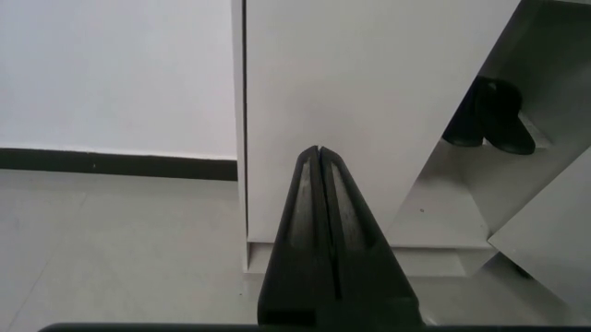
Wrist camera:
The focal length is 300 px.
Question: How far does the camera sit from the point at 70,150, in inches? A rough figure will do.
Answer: 28

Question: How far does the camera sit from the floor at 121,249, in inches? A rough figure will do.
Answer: 25

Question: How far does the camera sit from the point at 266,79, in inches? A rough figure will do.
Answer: 11

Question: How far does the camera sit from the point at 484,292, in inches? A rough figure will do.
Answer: 25

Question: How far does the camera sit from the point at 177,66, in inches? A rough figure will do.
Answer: 22

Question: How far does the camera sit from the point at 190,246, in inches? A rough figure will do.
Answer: 25

